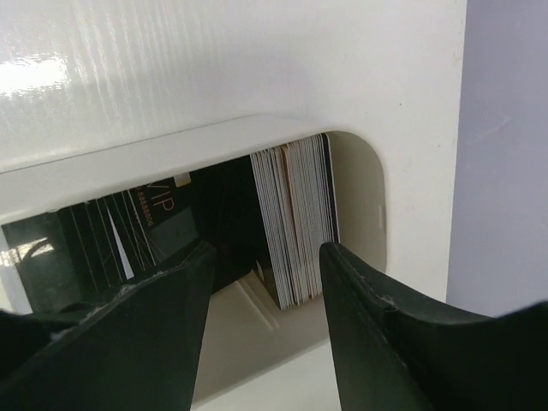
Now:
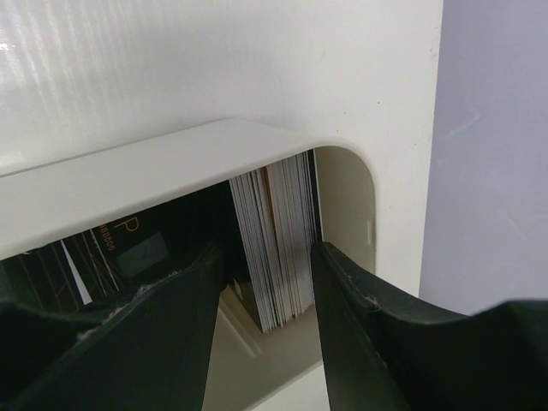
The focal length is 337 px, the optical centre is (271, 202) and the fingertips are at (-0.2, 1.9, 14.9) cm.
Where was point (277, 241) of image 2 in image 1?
[294, 221]
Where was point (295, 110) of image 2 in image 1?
[318, 109]
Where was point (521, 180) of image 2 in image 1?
out of view
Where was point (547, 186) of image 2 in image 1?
out of view
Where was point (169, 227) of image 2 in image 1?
[199, 204]
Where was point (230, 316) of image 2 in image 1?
[250, 293]
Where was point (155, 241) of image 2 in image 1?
[187, 219]
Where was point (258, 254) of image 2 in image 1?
[276, 233]
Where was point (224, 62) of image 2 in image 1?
[254, 65]
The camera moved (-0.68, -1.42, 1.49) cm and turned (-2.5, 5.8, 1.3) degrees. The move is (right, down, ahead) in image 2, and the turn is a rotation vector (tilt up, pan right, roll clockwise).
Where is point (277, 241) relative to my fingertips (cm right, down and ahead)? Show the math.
Match in image 1: (294, 221)
Lens distortion: small
With the camera's turn undone = (294, 221) rotated by (2.5, -5.8, -1.3) degrees = (260, 206)
Shift in y = 206 - 241 = -35 px
Pixels from centre = 206 - 202 = 4 px
Depth = (focal length * move down - pixels from centre * move ahead) / shift = (337 * (-1.42) - 4 * 1.49) / (-35) = (-478.54 - 5.96) / (-35) = -484.5 / (-35) = 13.8 cm
Right of the camera = (x - centre x) * depth / focal length = (277 - 271) * 13.8 / 337 = 0.2 cm
Down from the camera = (y - centre y) * depth / focal length = (241 - 202) * 13.8 / 337 = 1.6 cm
Offset = (right, down, depth) - fingertips = (0.2, 1.6, 13.8) - (-0.2, 1.9, 14.9) = (0.4, -0.3, -1.1) cm
Between the fingers? yes
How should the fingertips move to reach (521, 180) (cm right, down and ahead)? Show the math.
Match in image 1: out of view, so can't triangulate
Depth by eye ~ 26.0 cm
Right of the camera ~ 19.5 cm
Down from the camera ~ -1.8 cm
Offset = (right, down, depth) - fingertips = (19.5, -1.8, 26.0) - (-0.2, 1.9, 14.9) = (19.7, -3.7, 11.1) cm
Between the fingers? no
